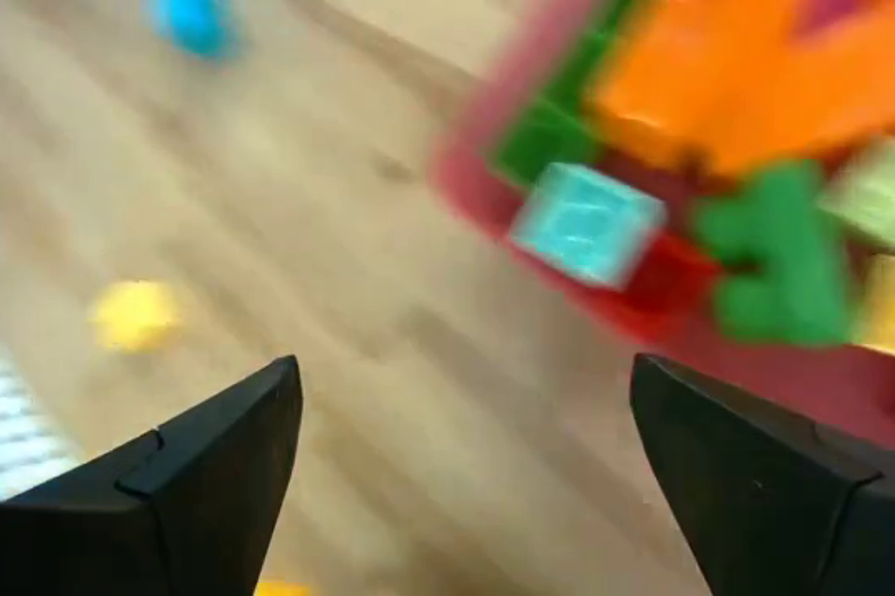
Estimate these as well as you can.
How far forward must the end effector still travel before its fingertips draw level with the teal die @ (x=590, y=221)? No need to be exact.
8 cm ahead.
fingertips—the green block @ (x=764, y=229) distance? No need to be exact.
Around 13 cm, I'd say.
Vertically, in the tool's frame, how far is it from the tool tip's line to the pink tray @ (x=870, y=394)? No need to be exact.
You need 5 cm down.
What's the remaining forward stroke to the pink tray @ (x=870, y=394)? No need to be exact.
Looks like 8 cm.
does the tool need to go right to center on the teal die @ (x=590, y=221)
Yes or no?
Yes.
